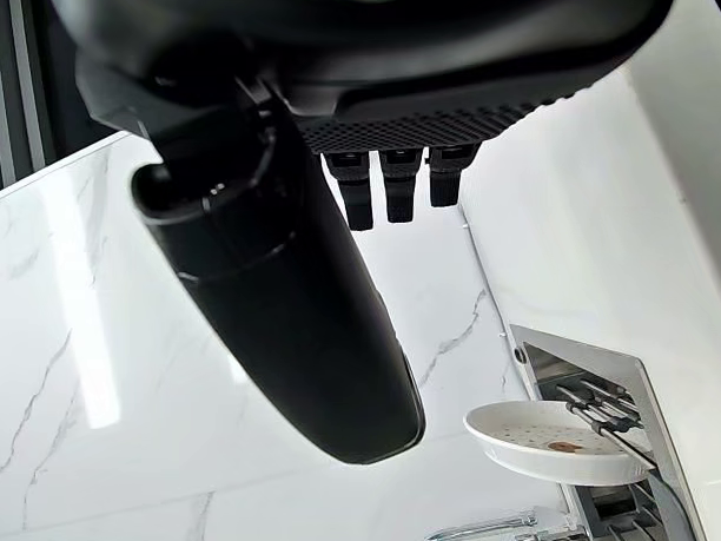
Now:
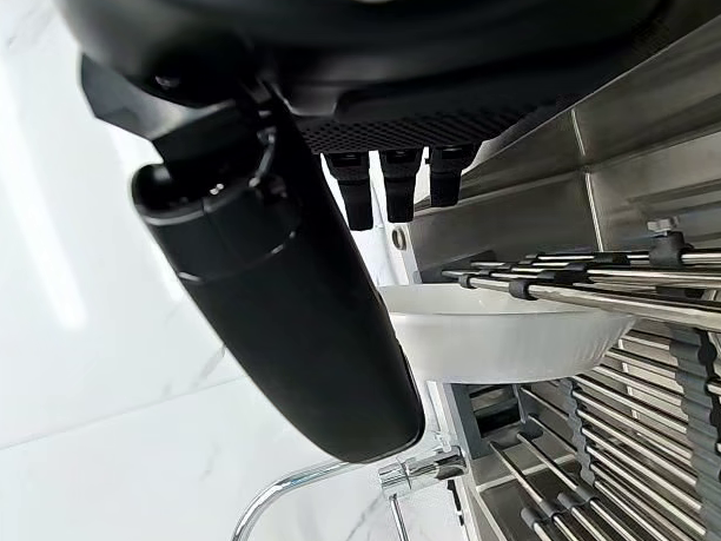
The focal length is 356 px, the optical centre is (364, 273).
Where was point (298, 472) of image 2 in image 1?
[443, 531]
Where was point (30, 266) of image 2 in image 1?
hidden
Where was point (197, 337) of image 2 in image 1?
hidden
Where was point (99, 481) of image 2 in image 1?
[302, 516]
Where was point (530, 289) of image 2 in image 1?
[602, 430]
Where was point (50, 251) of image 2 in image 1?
hidden
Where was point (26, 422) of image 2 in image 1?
[259, 468]
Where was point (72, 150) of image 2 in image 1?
hidden
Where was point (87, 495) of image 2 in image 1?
[294, 526]
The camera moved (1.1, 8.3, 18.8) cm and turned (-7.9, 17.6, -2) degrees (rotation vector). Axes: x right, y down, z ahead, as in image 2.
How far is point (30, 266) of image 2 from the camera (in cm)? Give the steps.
Match in image 1: hidden, so can't triangulate
Depth ~ 46.4 cm
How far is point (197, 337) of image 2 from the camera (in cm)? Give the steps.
Match in image 1: hidden, so can't triangulate
Depth ~ 49.1 cm
